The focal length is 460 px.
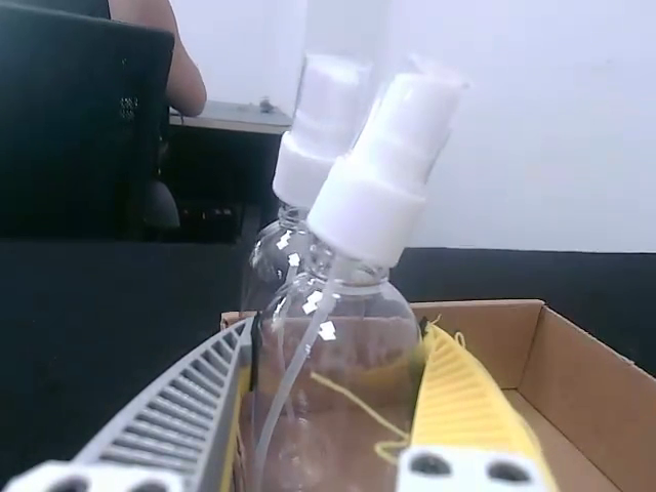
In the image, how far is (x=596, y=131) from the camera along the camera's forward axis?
31.89 inches

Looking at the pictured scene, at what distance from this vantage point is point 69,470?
0.232ft

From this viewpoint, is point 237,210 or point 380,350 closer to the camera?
point 380,350

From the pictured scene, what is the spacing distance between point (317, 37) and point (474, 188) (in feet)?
3.673

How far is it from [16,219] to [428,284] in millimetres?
509

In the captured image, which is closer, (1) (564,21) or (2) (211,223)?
(1) (564,21)

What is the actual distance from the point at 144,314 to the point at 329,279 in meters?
0.229

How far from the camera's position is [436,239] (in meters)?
1.287

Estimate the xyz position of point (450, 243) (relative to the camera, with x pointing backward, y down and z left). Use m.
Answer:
(-1.221, 0.007, -0.352)

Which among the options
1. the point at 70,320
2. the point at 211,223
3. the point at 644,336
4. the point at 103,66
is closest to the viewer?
the point at 70,320

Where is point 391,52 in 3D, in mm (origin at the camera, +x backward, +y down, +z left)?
(-1490, -599, -239)

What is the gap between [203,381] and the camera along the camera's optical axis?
0.329ft

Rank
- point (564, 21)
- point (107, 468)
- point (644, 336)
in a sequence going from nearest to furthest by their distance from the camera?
point (107, 468) → point (644, 336) → point (564, 21)

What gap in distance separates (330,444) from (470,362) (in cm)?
3.9

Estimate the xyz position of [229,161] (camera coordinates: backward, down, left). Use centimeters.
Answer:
(-179.7, -30.6, 33.5)

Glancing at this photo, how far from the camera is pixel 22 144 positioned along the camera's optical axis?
539 mm

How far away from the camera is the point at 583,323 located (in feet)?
1.258

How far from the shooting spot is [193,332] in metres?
0.292

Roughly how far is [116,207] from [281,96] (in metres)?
1.480

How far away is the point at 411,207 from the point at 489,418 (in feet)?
0.149

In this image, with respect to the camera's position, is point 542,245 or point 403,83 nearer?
point 403,83

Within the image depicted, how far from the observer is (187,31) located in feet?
6.440

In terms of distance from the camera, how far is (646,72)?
72.7cm
